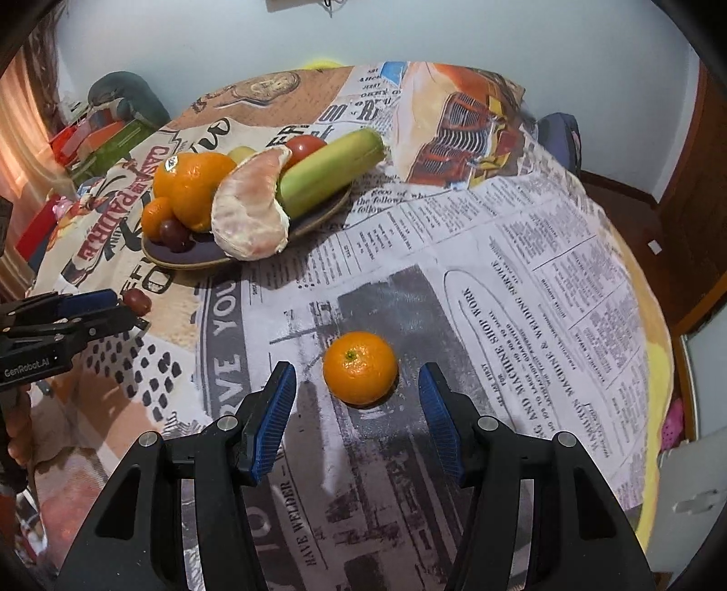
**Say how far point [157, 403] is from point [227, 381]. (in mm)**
51 mm or so.

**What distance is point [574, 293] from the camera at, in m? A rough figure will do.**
About 0.14 m from the camera.

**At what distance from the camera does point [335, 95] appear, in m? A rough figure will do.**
It's 0.37 m away.

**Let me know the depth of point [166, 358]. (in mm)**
Roughly 144 mm.

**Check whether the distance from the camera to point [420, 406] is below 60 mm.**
nope

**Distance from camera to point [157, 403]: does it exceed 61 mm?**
yep

